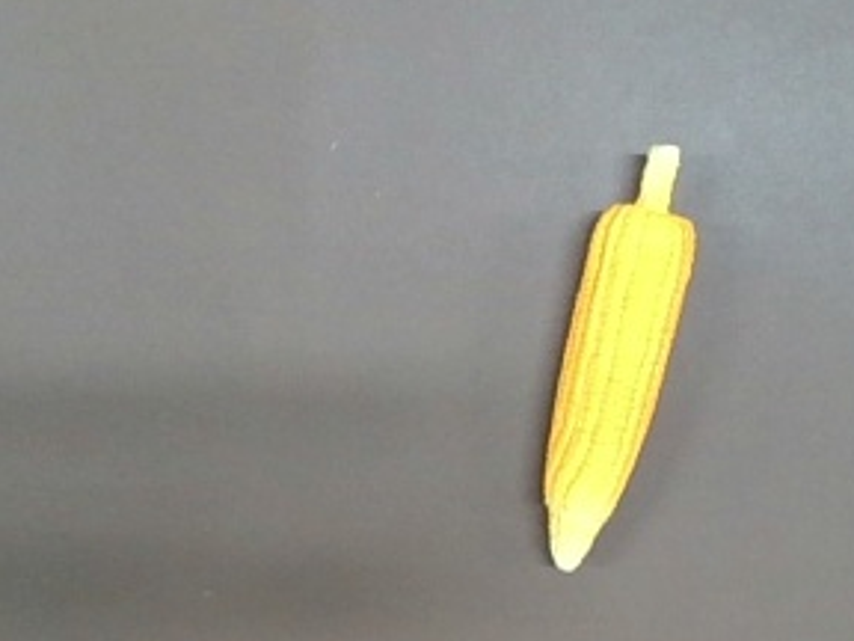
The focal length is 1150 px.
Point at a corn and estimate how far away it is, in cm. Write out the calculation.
Pixel: (636, 274)
Endpoints: (563, 567), (668, 147)
Span in pixels = √((668 − 563)² + (567 − 147)²) = 433 px
Physical span ≈ 20.8 cm
Distance from the camera = focal length × physical span / span in pixels = 1150 × 20.8 / 433 = 55.2 cm
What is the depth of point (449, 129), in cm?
55.7
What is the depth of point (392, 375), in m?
0.582
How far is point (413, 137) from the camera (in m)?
0.559
